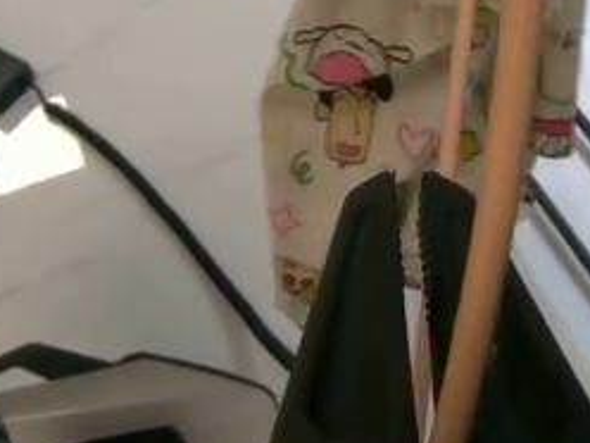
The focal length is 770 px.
1. Depth of the spot at pixel (565, 208) from the viewer in centimeters?
118.6cm.
2. whats closer to the camera the spot at pixel (32, 441) or the spot at pixel (189, 144)
The spot at pixel (32, 441).
3. Next, the distance between the spot at pixel (32, 441) and the spot at pixel (189, 144). Use centimeters.
56.9cm.
4. camera to the spot at pixel (74, 406) distance pls
Use centimeters.
82.9cm.
5. What's the distance between the spot at pixel (581, 208) and the spot at pixel (74, 406) in centimeters?
80.1cm.
